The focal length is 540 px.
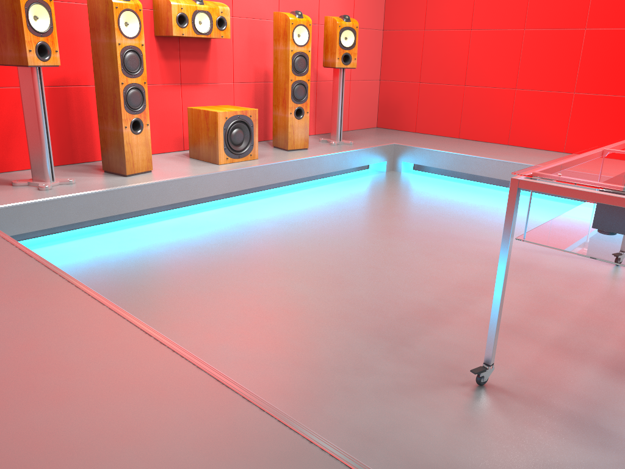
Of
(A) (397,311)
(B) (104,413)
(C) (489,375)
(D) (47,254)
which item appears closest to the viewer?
(B) (104,413)

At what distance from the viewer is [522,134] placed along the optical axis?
488cm

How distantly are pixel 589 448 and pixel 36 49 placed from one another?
9.63 feet

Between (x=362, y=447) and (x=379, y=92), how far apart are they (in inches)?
193

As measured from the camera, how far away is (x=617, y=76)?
14.0 ft

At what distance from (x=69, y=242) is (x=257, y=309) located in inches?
51.1

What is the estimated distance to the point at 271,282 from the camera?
247 centimetres

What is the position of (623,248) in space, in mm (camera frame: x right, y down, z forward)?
(909, 40, 1582)

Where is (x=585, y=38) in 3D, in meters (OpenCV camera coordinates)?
(2.21, -1.58, 4.37)

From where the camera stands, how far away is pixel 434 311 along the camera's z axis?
2234 millimetres

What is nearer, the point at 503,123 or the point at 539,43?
the point at 539,43

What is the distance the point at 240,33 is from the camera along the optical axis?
4327 mm

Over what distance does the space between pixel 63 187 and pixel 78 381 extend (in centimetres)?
201

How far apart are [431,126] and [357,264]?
10.5 feet

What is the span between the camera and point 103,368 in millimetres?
1317

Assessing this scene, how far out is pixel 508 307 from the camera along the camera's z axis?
2290 mm

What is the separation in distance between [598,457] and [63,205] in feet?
8.48

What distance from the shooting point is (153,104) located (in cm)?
392

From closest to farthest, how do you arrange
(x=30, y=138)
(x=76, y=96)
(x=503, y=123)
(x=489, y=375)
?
(x=489, y=375) → (x=30, y=138) → (x=76, y=96) → (x=503, y=123)

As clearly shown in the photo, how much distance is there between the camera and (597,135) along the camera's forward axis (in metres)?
4.46

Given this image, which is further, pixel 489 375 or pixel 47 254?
pixel 47 254

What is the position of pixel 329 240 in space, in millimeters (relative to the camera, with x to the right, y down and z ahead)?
(98, 33, 3051)

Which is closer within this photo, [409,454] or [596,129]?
[409,454]
